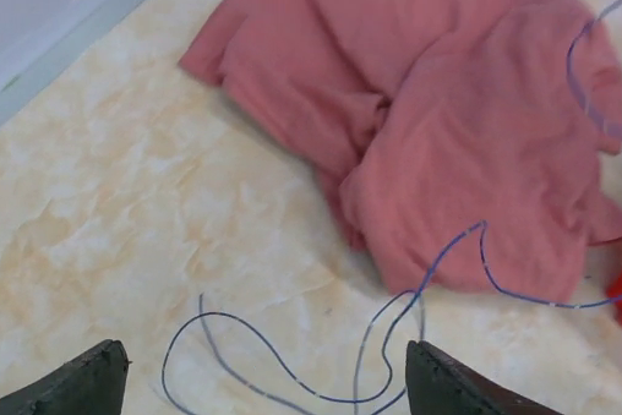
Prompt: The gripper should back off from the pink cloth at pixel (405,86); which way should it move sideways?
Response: left

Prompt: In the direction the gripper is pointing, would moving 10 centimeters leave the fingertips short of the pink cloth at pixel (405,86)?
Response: yes

